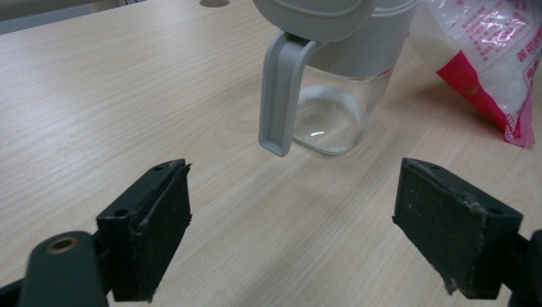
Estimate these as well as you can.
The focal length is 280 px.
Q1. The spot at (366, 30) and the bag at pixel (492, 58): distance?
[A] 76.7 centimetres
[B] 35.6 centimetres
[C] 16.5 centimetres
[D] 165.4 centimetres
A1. C

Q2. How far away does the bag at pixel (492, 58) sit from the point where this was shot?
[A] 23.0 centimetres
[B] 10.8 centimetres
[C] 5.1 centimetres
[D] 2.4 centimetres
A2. A

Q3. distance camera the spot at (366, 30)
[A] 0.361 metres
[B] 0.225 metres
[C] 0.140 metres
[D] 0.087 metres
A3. C

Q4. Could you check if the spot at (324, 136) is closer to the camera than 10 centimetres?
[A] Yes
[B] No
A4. B

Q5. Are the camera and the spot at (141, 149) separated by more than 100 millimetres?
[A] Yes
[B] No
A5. A

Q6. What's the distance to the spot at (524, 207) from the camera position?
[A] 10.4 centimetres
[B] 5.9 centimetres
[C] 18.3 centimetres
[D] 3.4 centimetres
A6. C

